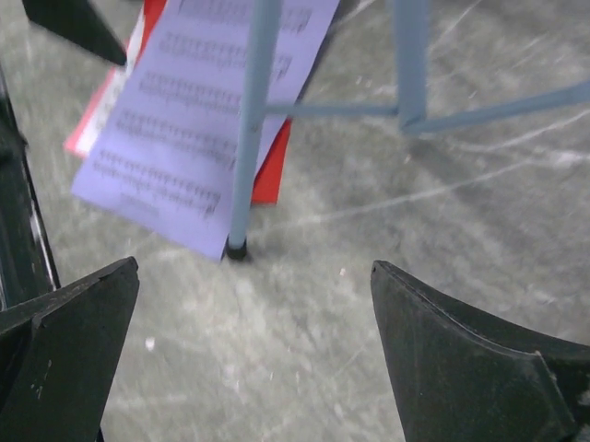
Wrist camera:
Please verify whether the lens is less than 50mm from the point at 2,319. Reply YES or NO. NO
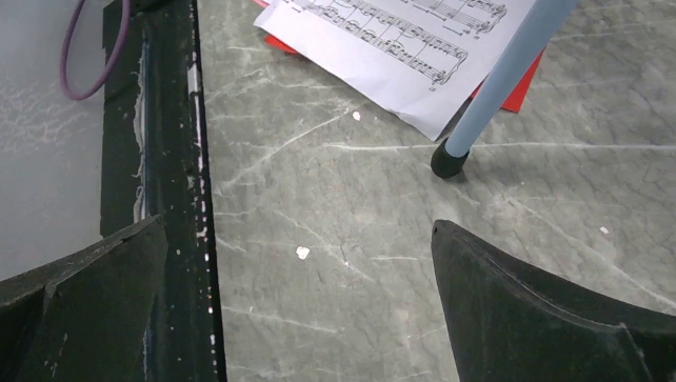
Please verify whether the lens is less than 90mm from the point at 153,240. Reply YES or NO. NO
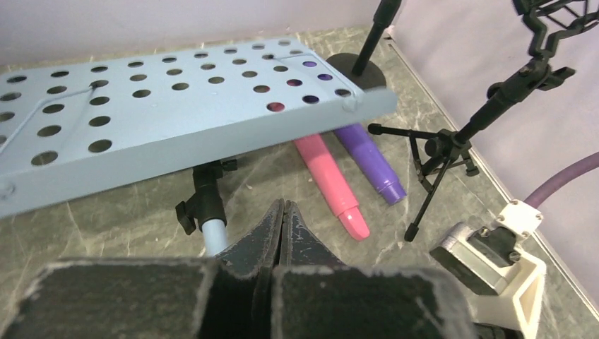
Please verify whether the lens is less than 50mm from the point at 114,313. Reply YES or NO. YES
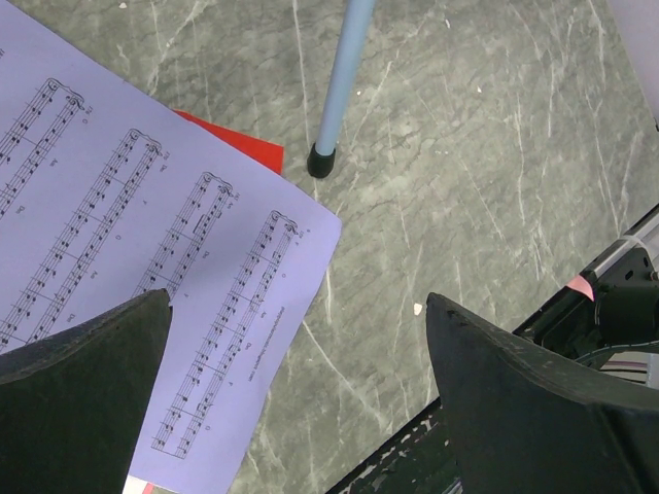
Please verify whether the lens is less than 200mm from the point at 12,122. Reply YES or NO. NO
